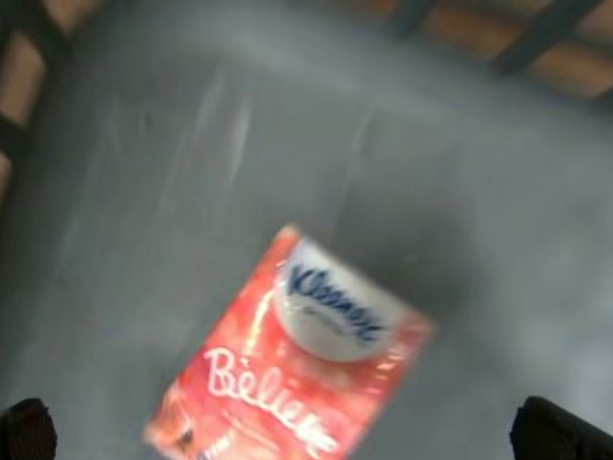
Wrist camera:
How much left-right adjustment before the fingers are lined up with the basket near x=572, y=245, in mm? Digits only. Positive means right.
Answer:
+121
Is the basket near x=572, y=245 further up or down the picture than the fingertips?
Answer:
up
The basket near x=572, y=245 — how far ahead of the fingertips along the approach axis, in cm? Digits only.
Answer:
10.7
